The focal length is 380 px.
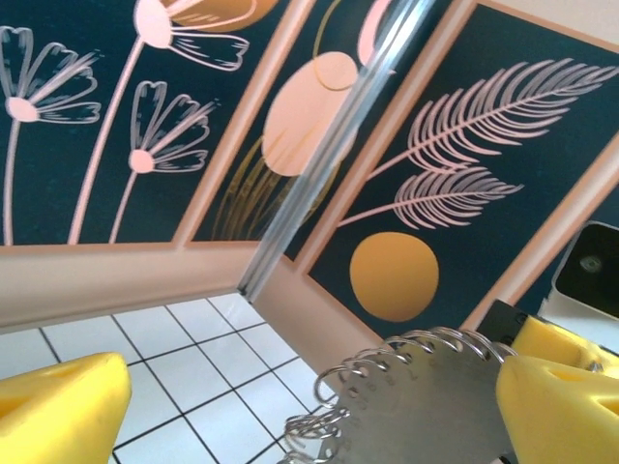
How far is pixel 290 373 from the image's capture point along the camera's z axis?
2.285ft

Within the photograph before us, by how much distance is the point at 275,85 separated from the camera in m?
0.601

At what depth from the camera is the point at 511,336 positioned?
7.93 inches

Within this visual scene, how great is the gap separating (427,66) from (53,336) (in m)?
0.752

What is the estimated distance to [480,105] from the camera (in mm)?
672

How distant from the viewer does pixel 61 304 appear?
538 mm

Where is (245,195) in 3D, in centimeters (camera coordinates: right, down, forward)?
(-11.7, -7.2, 71.7)

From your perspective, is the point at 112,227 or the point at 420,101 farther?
the point at 420,101

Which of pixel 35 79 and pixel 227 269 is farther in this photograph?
pixel 227 269

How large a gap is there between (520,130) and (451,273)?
0.272 m

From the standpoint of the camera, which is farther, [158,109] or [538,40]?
[538,40]

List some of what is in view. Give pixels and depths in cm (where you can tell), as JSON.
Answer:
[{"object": "aluminium post", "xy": [319, 174], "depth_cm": 81.3}, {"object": "keyring", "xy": [435, 396]}]

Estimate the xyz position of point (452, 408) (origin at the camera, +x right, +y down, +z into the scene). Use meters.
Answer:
(0.061, 0.073, 0.160)

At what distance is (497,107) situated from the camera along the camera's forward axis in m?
0.658

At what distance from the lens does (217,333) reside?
68.5 centimetres

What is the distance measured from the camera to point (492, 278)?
0.664 metres

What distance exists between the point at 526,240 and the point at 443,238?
13.5cm

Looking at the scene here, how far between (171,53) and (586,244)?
450 mm
